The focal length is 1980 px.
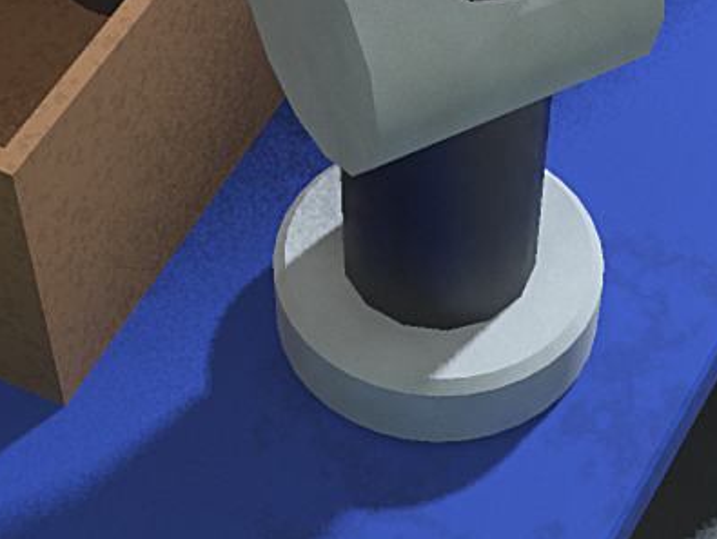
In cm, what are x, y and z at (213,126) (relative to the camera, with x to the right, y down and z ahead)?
(-5.2, -5.1, 70.9)

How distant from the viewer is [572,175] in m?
0.739

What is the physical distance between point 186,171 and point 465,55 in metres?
0.190

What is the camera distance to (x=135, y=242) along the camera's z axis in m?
0.682

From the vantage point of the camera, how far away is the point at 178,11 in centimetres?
64.8

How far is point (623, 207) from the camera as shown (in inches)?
28.69

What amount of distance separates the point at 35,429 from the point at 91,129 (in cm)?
11.3

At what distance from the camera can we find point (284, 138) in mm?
751

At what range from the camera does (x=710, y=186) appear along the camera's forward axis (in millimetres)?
735

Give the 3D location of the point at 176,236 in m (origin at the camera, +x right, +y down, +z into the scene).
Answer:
(-0.065, -0.012, 0.715)

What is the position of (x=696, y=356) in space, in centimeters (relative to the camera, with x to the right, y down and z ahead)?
(11.8, 3.0, 68.7)

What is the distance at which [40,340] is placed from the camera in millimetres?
650

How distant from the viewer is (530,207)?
62.7 centimetres

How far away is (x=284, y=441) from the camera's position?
667 millimetres
